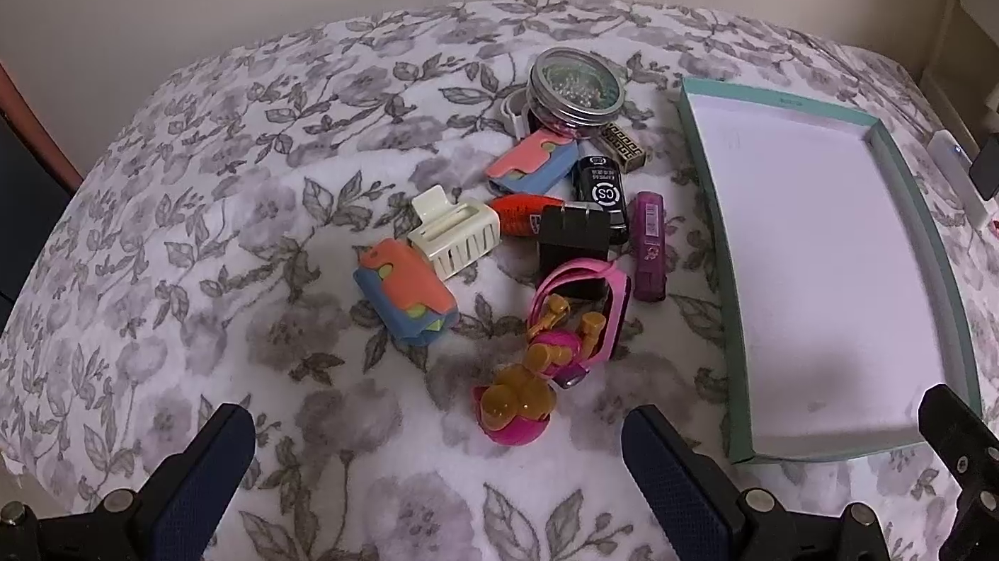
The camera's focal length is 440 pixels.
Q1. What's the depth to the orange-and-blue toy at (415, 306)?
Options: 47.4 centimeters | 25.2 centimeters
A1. 25.2 centimeters

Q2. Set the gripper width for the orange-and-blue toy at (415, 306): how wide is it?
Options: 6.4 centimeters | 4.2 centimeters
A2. 4.2 centimeters

